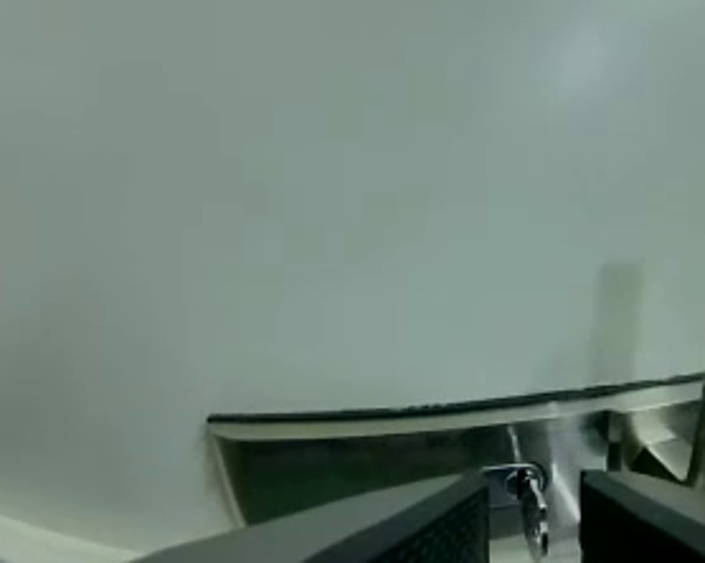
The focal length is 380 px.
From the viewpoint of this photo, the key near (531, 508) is 13.4 centimeters away.
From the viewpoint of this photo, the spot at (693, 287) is 12.4 centimeters away.
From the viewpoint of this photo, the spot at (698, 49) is 11.2 centimeters away.
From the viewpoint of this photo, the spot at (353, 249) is 14.9 centimeters away.
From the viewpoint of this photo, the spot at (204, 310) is 16.2 centimeters away.
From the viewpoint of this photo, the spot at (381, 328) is 15.1 centimeters away.
